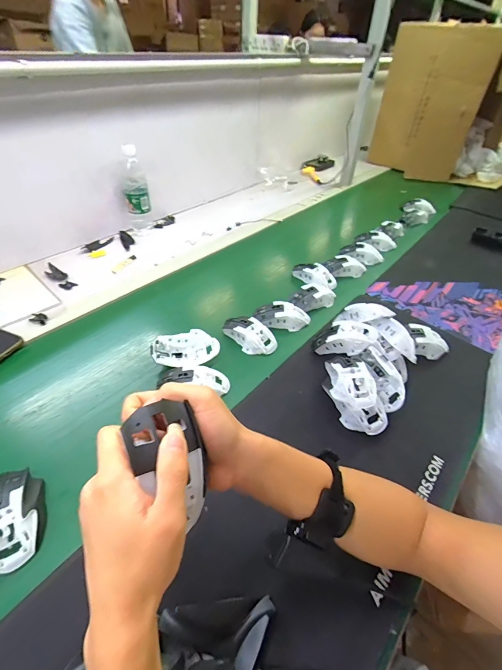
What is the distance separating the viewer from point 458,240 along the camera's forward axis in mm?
975

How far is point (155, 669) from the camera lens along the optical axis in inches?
7.83

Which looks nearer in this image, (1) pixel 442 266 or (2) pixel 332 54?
(1) pixel 442 266

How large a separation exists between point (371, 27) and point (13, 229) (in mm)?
1171

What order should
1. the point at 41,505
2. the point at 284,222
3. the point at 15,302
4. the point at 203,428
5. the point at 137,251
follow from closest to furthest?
the point at 203,428 < the point at 41,505 < the point at 15,302 < the point at 137,251 < the point at 284,222

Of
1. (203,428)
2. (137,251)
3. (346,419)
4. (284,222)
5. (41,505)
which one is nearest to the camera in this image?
(203,428)

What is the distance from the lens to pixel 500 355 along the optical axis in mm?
529

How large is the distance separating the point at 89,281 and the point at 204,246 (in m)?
0.31

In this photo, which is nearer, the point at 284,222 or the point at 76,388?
the point at 76,388

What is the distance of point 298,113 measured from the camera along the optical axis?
51.08 inches

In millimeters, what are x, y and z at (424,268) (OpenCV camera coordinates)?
(553, -212, 1059)

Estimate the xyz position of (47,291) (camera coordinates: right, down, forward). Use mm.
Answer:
(-450, -96, 734)

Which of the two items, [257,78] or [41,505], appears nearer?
[41,505]

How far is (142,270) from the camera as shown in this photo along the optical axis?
2.703ft

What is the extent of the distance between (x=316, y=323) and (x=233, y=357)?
8.29 inches

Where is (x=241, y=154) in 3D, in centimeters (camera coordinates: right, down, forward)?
(-3.4, -64.2, 118.3)

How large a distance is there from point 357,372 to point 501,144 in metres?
1.66

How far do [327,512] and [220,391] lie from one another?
272mm

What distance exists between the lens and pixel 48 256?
2.781 feet

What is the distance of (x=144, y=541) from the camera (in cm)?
20.4

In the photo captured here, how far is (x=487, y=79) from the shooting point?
3.408 ft

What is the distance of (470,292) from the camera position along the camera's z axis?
2.649ft

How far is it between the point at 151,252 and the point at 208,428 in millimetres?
726
